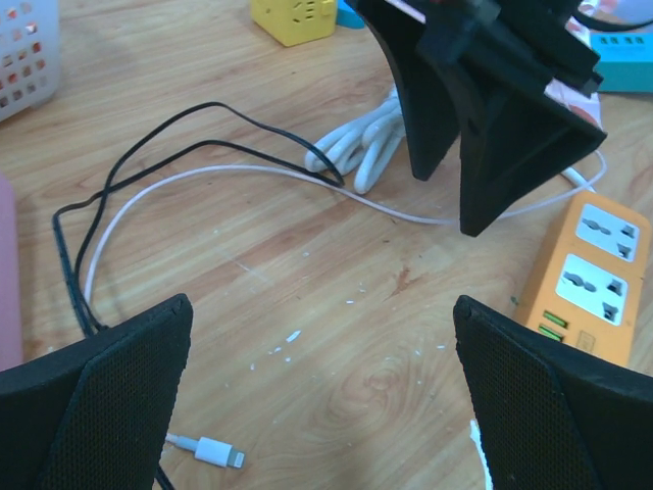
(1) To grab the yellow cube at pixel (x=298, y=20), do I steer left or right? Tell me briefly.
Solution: The yellow cube at pixel (x=298, y=20)? left.
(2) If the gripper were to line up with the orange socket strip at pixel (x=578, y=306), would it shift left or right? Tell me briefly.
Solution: right
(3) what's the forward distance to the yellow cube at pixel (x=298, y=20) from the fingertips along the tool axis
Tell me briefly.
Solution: Looks like 330 mm.
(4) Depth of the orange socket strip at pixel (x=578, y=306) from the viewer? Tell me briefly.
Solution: I'd say 223 mm.
